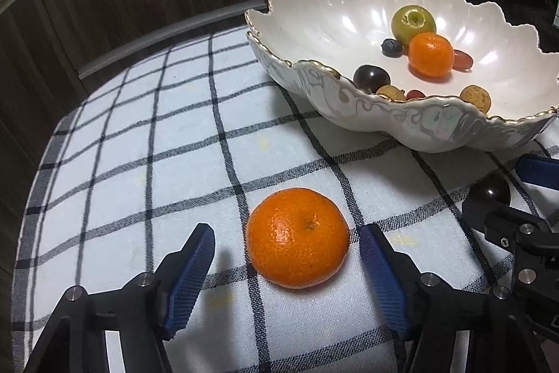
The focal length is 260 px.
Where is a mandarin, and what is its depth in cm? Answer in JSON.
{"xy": [298, 232], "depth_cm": 10.3}
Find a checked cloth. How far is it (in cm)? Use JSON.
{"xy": [190, 137], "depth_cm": 19.9}
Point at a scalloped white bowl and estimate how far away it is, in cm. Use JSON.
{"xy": [312, 40], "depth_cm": 25.2}
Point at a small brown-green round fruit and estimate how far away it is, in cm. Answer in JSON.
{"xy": [413, 19], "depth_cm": 20.9}
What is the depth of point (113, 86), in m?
0.286
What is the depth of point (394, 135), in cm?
13.4
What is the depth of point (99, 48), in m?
0.548
